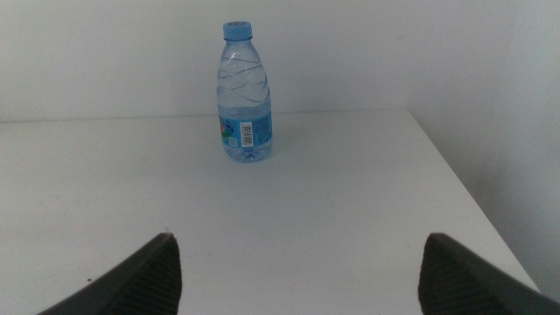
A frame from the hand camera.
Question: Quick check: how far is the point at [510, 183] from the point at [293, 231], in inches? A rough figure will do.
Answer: 16

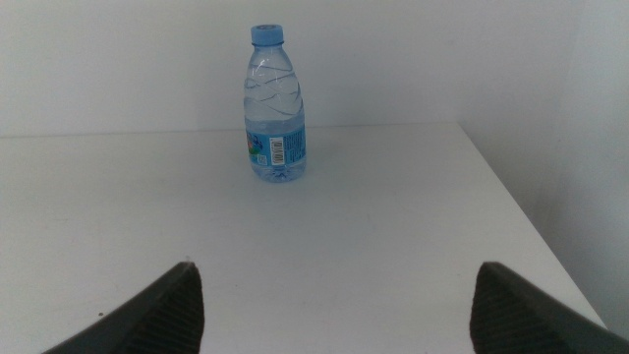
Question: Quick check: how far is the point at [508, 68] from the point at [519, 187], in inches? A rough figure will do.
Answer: 8

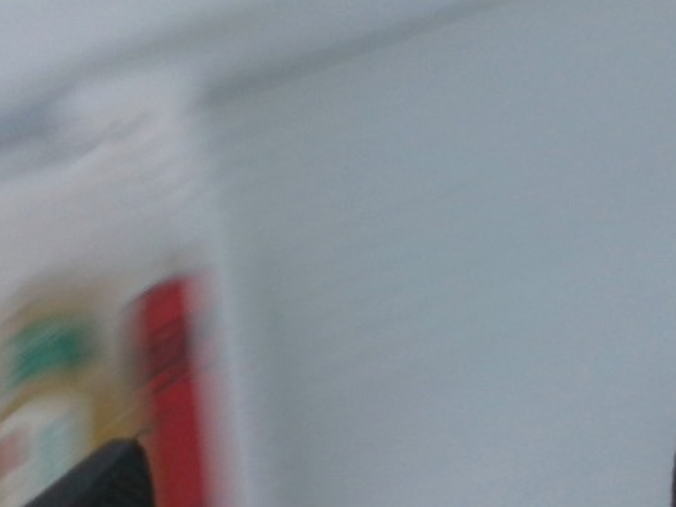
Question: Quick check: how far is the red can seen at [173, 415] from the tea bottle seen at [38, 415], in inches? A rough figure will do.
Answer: 3

